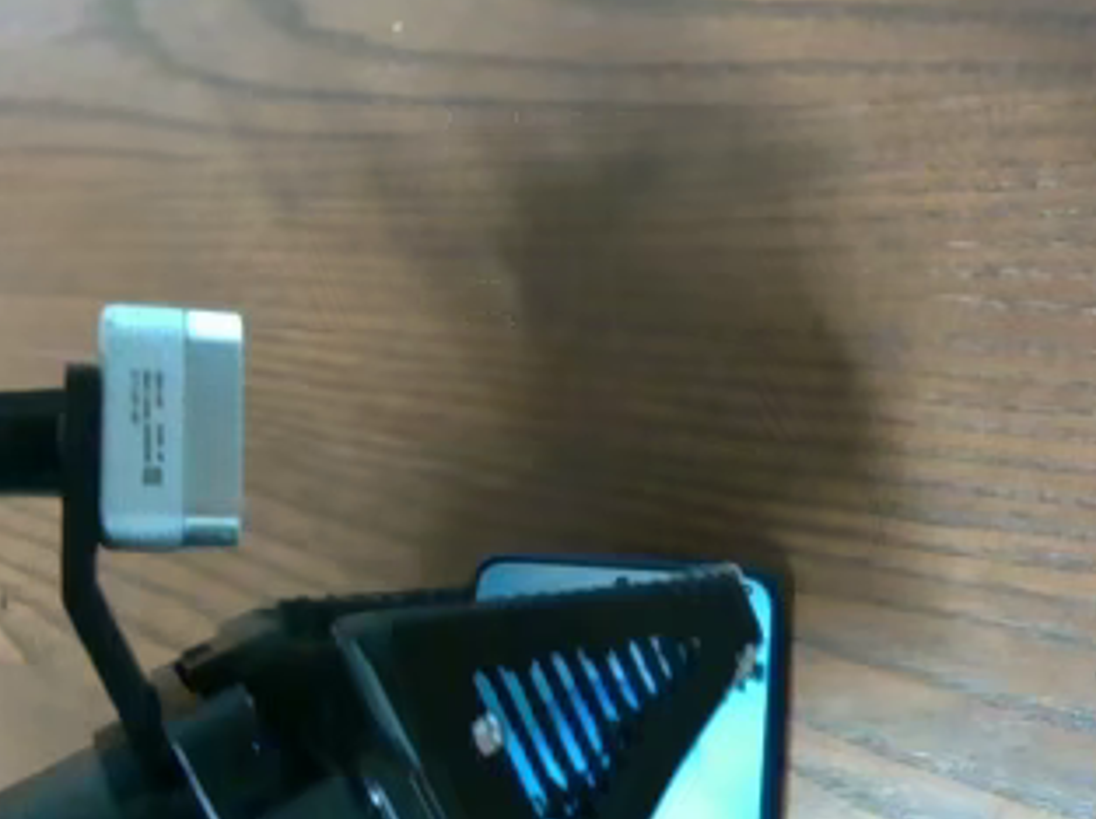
(1) Would the centre of the photo get closer to the white adapter if the white adapter were nudged slightly leftward?
Solution: no
(2) Sorting the image centre and the white adapter by x ascending, which comes first, the centre or the object?
Solution: the object
